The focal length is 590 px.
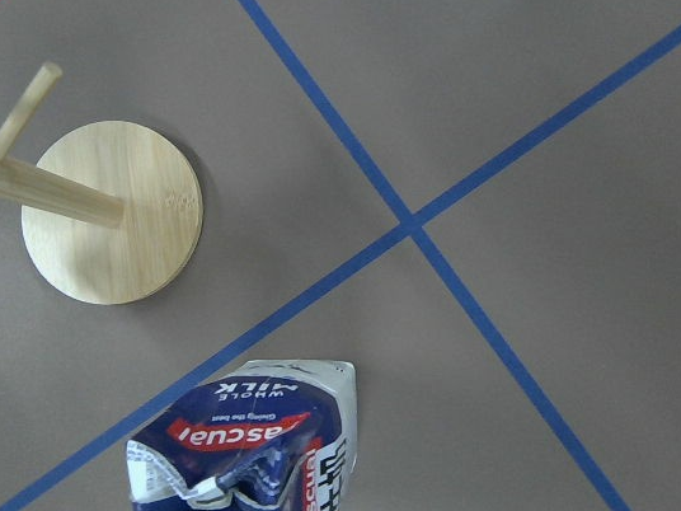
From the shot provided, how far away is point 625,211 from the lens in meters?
0.39

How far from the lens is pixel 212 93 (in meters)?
0.41

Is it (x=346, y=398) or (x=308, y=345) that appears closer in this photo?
(x=346, y=398)

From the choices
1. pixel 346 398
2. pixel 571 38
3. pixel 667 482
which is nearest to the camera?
pixel 346 398

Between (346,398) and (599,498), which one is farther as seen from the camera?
(599,498)

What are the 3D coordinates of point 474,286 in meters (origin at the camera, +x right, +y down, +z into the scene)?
(0.088, 0.021, 0.390)

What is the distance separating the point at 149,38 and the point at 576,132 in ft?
1.00

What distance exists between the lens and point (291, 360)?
393 mm

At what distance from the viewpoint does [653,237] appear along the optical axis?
383 mm

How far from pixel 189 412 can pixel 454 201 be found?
225 mm

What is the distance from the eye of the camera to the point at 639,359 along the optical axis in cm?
37.8

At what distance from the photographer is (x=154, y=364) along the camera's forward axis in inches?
15.91

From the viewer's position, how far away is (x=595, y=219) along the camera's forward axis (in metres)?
0.39

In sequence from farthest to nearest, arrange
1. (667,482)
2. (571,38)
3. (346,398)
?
(571,38) → (667,482) → (346,398)

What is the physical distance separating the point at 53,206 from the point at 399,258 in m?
0.21

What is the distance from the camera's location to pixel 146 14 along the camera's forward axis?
0.42 m

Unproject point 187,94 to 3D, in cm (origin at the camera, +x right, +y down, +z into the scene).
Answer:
(-10.8, -11.4, 41.7)

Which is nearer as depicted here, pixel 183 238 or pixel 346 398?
pixel 346 398

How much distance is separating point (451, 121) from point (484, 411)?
0.19m

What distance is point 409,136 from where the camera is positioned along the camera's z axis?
401mm

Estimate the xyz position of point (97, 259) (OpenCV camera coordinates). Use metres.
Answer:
(-0.165, 0.003, 0.401)

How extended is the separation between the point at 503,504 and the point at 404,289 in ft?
0.49

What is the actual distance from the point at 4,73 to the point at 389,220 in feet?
0.99
